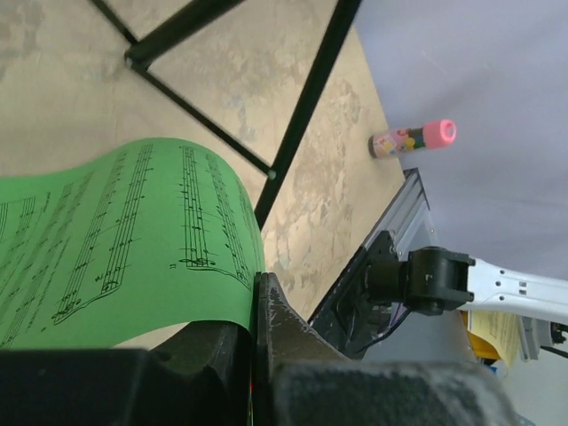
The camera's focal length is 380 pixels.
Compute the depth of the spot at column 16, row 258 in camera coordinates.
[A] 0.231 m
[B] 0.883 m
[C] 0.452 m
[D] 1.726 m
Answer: A
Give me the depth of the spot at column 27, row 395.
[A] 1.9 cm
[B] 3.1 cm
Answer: B
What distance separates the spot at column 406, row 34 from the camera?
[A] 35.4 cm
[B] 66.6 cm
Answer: B
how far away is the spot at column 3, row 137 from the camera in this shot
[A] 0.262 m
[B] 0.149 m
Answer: A
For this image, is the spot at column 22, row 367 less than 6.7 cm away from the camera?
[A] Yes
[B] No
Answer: A
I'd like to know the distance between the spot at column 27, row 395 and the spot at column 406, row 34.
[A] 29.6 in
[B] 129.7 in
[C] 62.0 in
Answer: A
